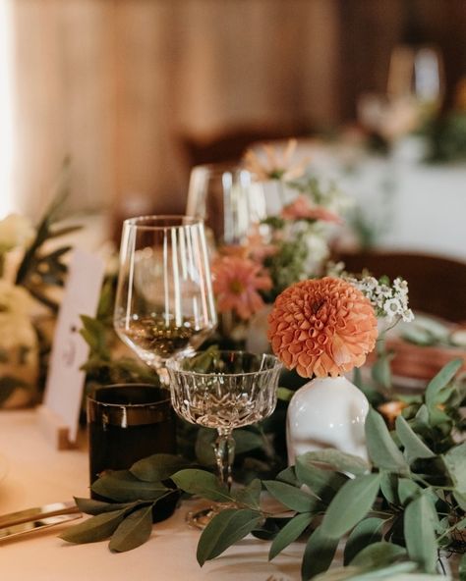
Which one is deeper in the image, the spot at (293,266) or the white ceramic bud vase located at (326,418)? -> The spot at (293,266)
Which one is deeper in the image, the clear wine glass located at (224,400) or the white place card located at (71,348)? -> The white place card
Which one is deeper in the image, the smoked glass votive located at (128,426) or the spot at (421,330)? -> The spot at (421,330)
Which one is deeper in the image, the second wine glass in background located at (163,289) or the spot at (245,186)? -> The spot at (245,186)
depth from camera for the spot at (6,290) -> Approximately 1.44 meters
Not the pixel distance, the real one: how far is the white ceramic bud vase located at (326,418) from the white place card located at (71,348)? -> Approximately 0.37 meters
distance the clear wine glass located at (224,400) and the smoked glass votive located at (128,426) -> Approximately 0.10 meters
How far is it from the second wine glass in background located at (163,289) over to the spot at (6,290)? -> Approximately 0.27 meters
